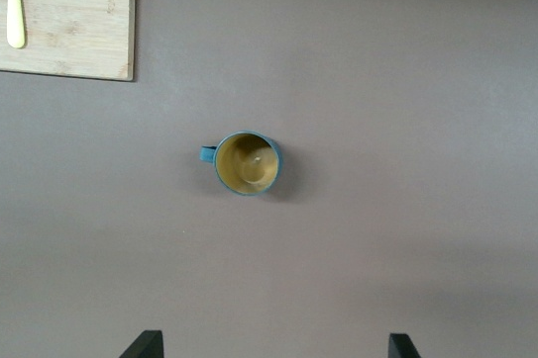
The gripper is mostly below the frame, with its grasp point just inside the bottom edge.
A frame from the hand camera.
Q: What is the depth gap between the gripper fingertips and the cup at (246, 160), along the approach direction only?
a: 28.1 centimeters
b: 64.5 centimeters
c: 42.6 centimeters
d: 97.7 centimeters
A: c
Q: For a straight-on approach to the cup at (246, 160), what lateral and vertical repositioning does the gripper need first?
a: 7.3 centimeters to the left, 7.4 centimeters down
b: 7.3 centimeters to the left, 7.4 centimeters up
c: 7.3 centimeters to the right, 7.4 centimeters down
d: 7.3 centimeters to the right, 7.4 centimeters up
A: b
